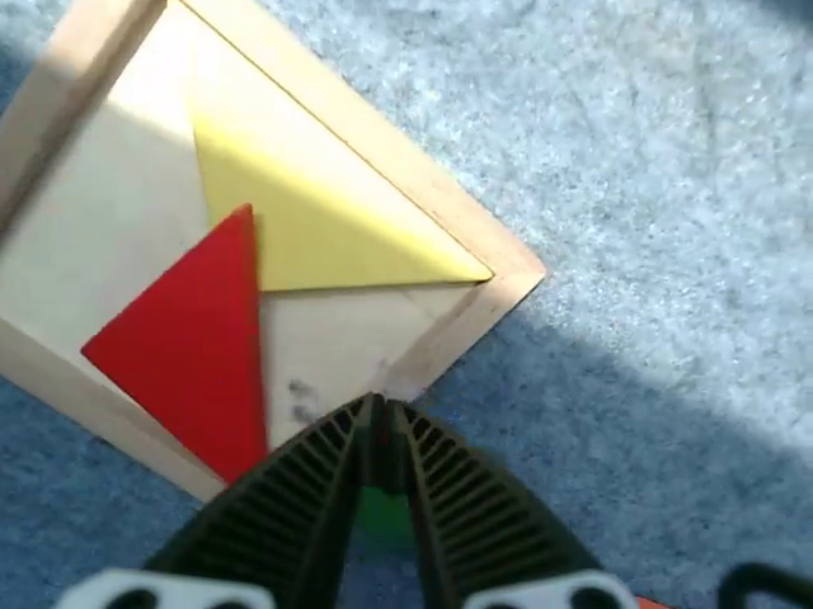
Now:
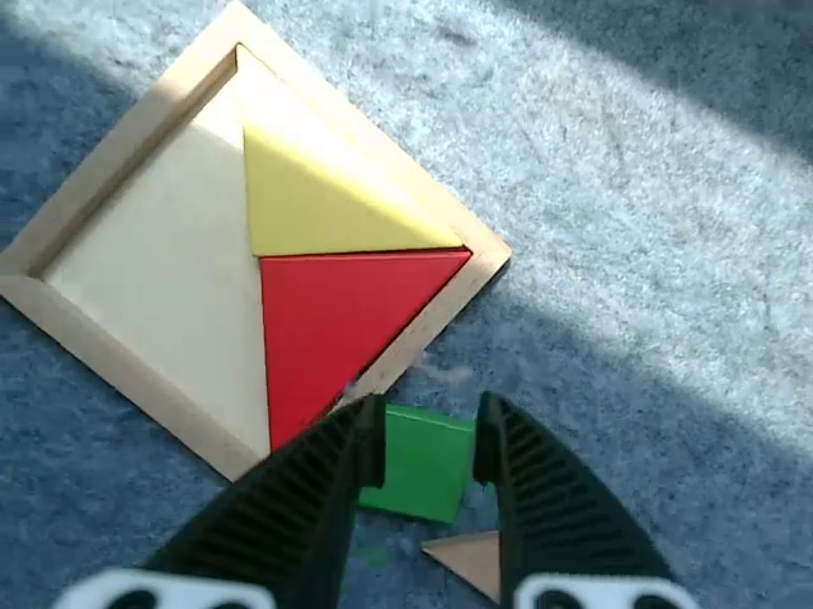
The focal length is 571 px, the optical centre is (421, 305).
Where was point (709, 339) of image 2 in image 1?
[785, 365]
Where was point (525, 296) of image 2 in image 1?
[559, 315]
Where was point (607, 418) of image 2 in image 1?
[645, 449]
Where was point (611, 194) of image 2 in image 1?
[690, 184]
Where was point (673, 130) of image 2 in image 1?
[797, 88]
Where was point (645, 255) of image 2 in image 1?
[724, 265]
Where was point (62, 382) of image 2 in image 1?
[23, 402]
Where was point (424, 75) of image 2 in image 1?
[433, 10]
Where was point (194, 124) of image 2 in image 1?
[112, 96]
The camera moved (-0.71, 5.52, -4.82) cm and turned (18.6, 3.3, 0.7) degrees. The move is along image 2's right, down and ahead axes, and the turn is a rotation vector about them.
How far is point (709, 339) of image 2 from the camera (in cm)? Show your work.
Match in image 1: (785, 365)
Lens distortion: small
Without the rotation = (785, 365) rotated by (-18.6, -3.3, -0.7) degrees = (772, 556)
Parallax in y = 556 - 339 = 217 px
Pixels from centre = 556 - 305 = 251 px
Depth = (focal length × move down - pixels from centre × move ahead) / parallax = (571 × 5.52 - 251 × (-4.82)) / 217 = (3151.92 - (-1209.82)) / 217 = 4361.74 / 217 = 20.1 cm
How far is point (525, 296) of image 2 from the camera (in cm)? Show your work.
Match in image 1: (559, 315)
Lens distortion: small
Without the rotation = (559, 315) rotated by (-18.6, -3.3, -0.7) degrees = (533, 505)
Parallax in y = 505 - 296 = 209 px
Pixels from centre = 505 - 305 = 200 px
Depth = (focal length × move down - pixels from centre × move ahead) / parallax = (571 × 5.52 - 200 × (-4.82)) / 209 = (3151.92 - (-964)) / 209 = 4115.92 / 209 = 19.7 cm
